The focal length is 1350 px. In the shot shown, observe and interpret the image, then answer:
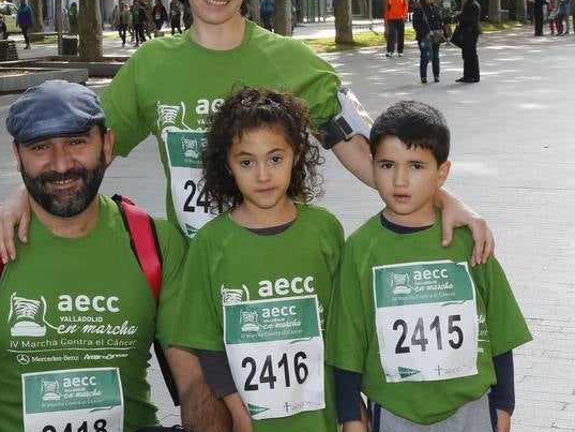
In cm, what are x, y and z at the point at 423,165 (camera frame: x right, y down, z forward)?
(32, -12, 321)

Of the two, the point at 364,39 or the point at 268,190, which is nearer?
the point at 268,190

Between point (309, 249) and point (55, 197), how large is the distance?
0.63 meters

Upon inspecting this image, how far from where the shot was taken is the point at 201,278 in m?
3.27

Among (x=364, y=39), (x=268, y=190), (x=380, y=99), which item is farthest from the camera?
(x=364, y=39)

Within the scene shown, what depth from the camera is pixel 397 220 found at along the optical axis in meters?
3.28

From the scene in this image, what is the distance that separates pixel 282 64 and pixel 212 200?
1.60 feet

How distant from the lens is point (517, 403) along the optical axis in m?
5.54

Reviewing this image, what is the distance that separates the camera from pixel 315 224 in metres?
3.35

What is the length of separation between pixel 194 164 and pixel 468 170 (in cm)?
858

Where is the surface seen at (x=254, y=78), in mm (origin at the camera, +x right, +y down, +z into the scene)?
(-91, -373, 3690)

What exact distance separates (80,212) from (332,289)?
0.64 meters

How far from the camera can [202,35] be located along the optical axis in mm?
3722

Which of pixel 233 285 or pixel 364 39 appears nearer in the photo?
pixel 233 285

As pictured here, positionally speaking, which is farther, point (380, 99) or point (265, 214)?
point (380, 99)

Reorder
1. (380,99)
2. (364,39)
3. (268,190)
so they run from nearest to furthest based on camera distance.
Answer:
(268,190)
(380,99)
(364,39)

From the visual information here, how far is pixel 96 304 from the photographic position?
10.8 ft

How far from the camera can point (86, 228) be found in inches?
132

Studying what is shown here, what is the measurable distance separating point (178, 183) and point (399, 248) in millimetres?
760

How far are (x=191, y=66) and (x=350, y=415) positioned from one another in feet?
3.54

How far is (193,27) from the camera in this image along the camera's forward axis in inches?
149

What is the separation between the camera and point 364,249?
3267 mm

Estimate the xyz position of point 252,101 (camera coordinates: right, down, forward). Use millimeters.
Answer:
(-86, -276, 3263)
